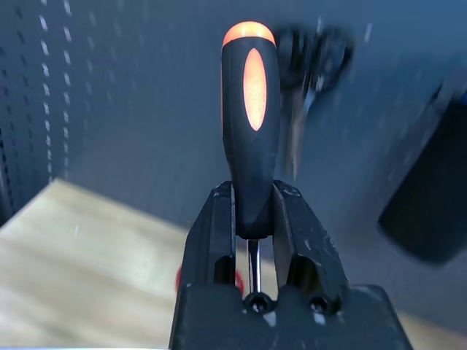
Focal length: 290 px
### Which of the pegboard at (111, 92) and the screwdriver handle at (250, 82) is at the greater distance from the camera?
The pegboard.

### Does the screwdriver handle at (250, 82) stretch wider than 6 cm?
Nope.

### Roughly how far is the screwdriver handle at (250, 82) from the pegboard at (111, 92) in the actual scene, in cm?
23.4 cm.

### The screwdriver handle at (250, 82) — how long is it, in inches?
3.6 in.

